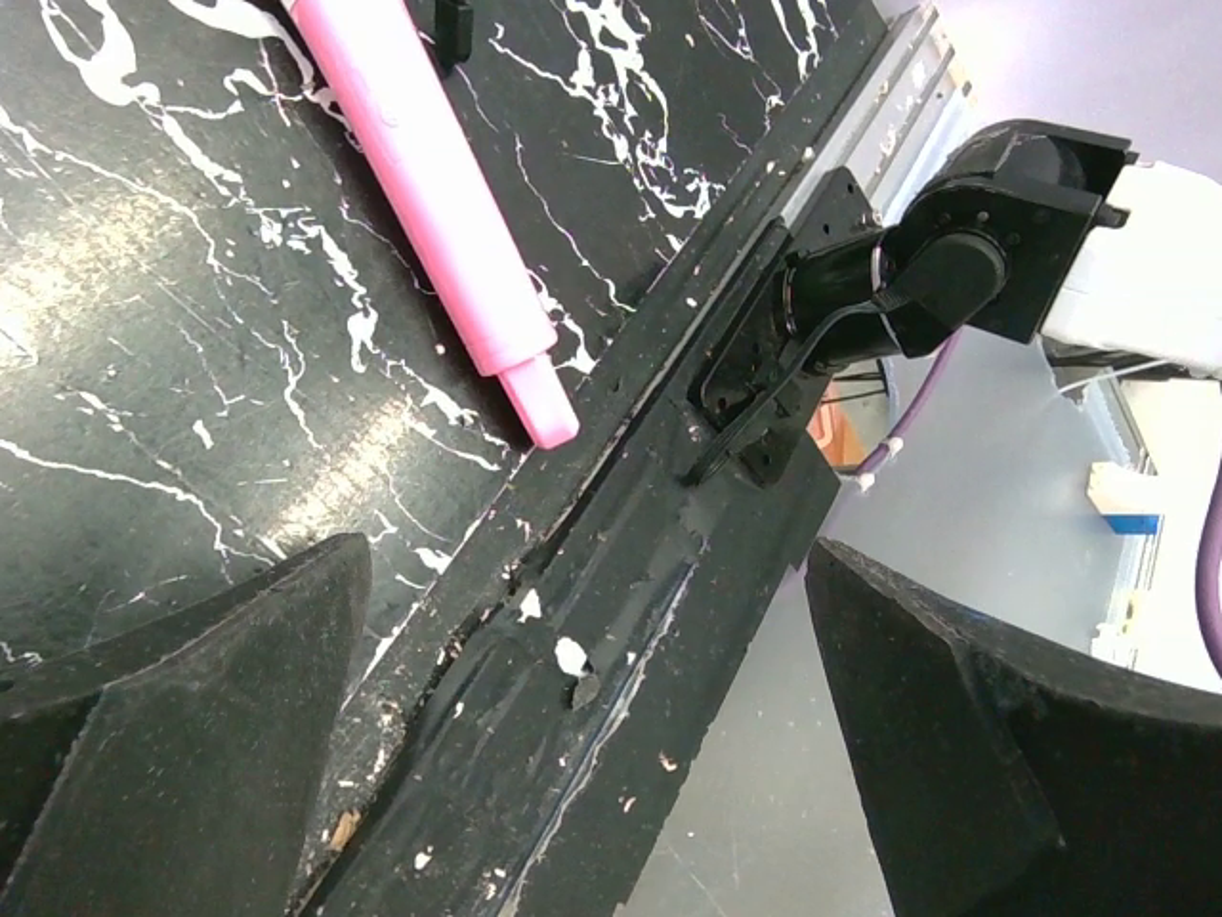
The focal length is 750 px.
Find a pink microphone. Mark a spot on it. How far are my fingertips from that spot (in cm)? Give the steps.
Where the fingertips would meet: pixel (587, 556), depth ≈ 14.9 cm
Pink microphone: pixel (440, 211), depth ≈ 24.9 cm
Forward = object depth - fingertip depth = 24.9 - 14.9 = 10.0 cm
Right of the fingertips ≈ -5.0 cm
Down from the fingertips ≈ -10.3 cm
Total distance = sqrt(forward^2 + right^2 + down^2) = sqrt(10.0^2 + (-5.0)^2 + (-10.3)^2) = 15.2 cm
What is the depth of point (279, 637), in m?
0.11
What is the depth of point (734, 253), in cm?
40.2
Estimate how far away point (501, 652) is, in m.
0.29
